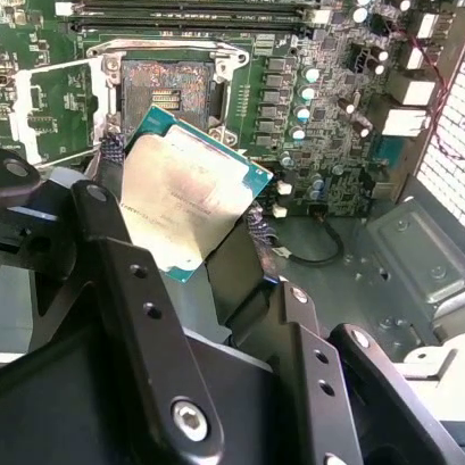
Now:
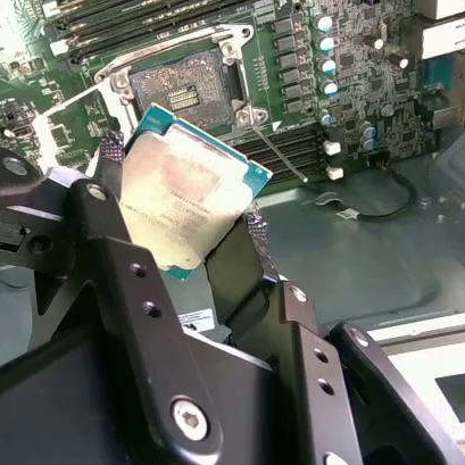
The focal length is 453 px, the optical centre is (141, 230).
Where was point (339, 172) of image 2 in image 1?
[283, 211]
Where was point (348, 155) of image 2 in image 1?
[294, 199]
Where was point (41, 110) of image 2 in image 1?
[22, 66]
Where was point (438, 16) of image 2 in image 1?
[404, 102]
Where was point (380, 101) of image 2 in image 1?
[334, 159]
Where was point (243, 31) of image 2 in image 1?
[240, 56]
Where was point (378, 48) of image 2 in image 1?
[348, 112]
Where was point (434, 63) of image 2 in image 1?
[388, 140]
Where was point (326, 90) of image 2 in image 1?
[294, 135]
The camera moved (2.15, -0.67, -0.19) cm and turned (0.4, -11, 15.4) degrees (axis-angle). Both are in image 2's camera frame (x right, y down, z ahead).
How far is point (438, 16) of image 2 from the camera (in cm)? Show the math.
Match in image 1: (404, 102)
Lens distortion: too large to triangulate
Depth by eye: about 24.0 cm
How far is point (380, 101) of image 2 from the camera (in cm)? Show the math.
Match in image 1: (334, 159)
Lens distortion: small
Without the rotation = (334, 159) rotated by (-0.4, 11, -15.4) degrees = (416, 89)
Parallax in x = 416 - 380 = 36 px
Pixels from centre = 416 - 141 = 275 px
Depth = (focal length * move right - pixels from centre * move ahead) / parallax = (453 * 2.15 - 275 * (-0.19)) / 36 = (973.95 - (-52.25)) / 36 = 1026.2 / 36 = 28.5 cm
